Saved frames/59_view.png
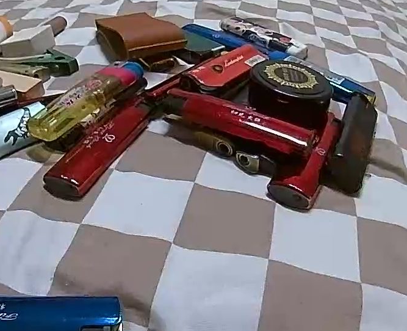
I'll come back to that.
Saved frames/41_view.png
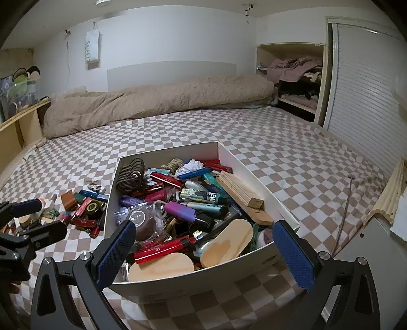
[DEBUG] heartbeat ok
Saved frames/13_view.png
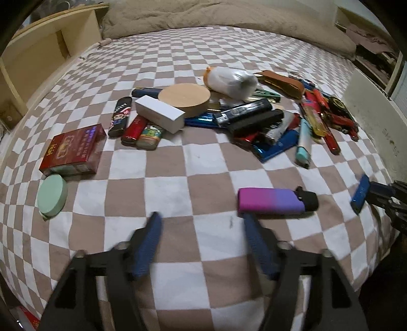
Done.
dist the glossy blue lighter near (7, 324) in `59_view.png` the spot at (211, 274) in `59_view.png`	7.5 centimeters
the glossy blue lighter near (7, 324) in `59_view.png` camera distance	10.1 centimeters
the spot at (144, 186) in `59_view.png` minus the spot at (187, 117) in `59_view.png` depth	-2.9 centimeters
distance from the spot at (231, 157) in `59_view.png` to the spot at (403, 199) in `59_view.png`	9.5 centimeters
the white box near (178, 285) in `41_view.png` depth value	14.8 centimeters
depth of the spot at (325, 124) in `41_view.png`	84.2 centimeters
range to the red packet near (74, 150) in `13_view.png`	12.5 centimeters
